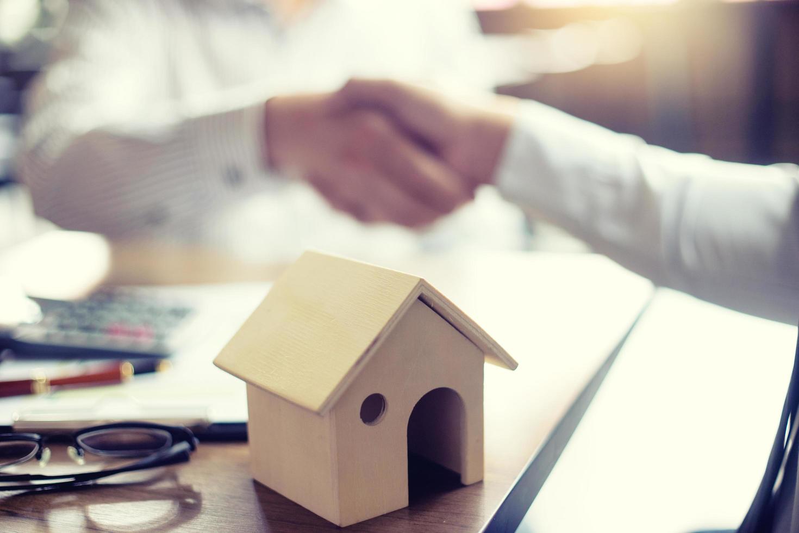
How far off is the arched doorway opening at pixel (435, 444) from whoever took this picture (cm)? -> 42.4 centimetres
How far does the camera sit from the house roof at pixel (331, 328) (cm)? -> 38.8 centimetres
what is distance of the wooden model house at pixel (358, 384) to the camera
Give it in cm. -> 37.8 centimetres
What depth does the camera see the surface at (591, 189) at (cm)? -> 59.2 centimetres
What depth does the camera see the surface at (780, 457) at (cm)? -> 40.0 centimetres
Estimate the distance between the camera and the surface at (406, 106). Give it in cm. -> 61.9 centimetres
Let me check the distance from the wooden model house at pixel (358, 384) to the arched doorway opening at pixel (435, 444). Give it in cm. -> 6.2 centimetres
